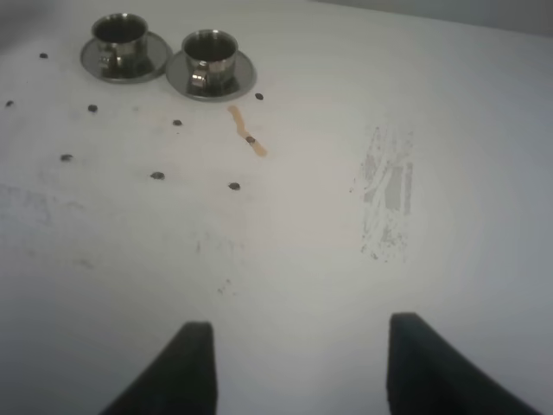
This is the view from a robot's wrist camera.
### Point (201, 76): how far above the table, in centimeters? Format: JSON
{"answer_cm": 1.8}

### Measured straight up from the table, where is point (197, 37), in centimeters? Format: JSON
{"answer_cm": 3.7}

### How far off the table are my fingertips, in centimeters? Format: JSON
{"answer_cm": 25.9}

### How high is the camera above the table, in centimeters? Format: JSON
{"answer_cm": 37.1}

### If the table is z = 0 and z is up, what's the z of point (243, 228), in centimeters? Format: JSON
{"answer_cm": 0.0}

